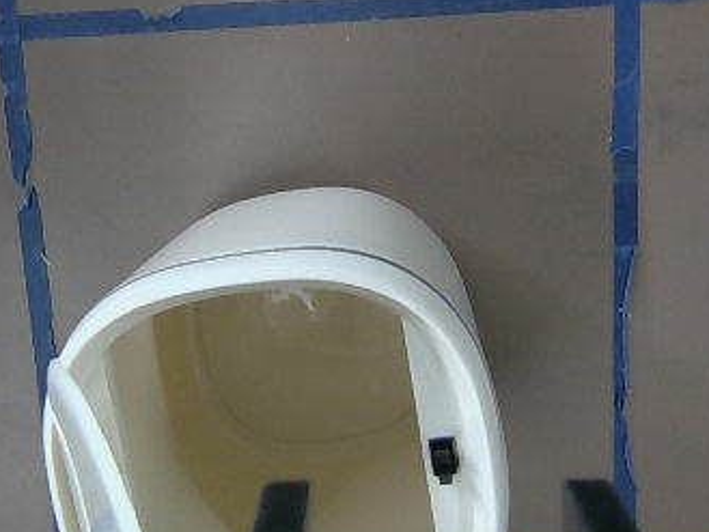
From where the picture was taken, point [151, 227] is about 41.3 centimetres away.
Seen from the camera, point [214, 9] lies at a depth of 38.6 centimetres.
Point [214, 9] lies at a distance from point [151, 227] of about 9.3 centimetres.
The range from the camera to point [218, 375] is 42.3 centimetres.
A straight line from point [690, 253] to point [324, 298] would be 15.0 centimetres long.
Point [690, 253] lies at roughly 40.4 centimetres from the camera.
